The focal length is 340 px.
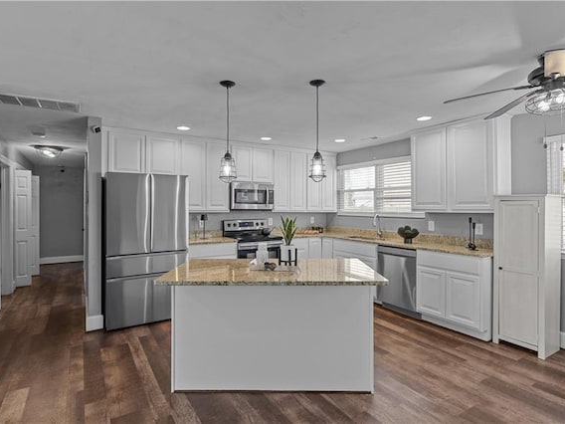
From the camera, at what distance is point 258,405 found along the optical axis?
241 centimetres

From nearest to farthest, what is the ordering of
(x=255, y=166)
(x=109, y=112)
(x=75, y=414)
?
(x=75, y=414)
(x=109, y=112)
(x=255, y=166)

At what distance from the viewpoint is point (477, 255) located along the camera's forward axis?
3565 millimetres

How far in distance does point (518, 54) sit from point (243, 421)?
305cm

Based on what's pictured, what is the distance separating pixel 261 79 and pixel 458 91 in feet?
5.80

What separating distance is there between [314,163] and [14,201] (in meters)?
5.84

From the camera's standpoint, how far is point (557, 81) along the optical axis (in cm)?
226

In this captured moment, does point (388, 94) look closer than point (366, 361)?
No

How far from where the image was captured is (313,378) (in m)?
2.58

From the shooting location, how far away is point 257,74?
267 centimetres

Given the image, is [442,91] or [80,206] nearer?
[442,91]

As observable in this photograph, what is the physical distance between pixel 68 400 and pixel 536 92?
12.8ft

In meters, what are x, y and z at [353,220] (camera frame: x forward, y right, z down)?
(6.07, 1.26, 0.15)

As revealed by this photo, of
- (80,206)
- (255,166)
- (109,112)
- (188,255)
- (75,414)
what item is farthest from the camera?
(80,206)

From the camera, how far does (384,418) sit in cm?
225

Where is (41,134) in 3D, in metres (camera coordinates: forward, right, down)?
(4.73, -3.35, -1.07)

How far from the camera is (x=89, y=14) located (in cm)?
185

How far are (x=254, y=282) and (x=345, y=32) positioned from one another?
1666 mm

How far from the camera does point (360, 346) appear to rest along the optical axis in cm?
257

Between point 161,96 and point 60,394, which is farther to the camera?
point 161,96

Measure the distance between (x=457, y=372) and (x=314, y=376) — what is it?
4.14ft

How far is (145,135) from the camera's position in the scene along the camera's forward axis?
179 inches

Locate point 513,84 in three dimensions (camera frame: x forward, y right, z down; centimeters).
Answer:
(288, 194, -107)
